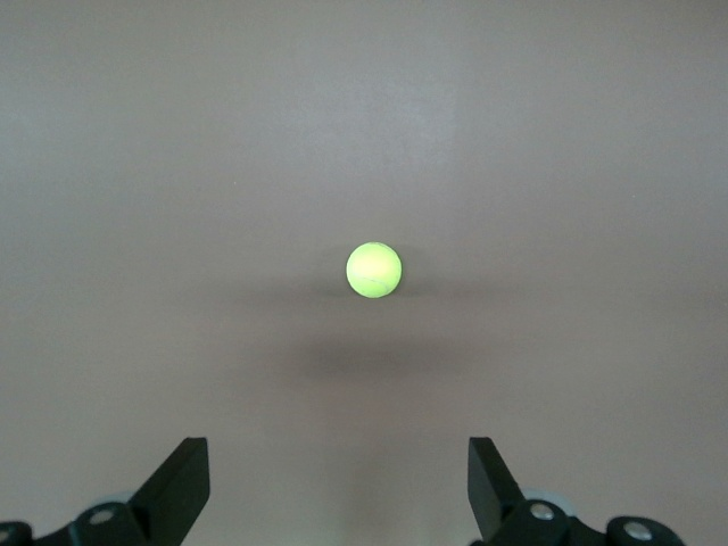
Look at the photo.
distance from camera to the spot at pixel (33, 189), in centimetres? Approximately 55.4 cm.
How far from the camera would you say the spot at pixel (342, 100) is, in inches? Roughly 20.6 in.
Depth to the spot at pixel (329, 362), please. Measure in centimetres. Somewhere near 58.7 cm.
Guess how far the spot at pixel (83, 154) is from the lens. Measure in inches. Somewhere near 21.4 in.
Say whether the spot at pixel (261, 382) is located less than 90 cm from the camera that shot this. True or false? True.
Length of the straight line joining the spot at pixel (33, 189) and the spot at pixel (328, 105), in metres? approx 0.389 m
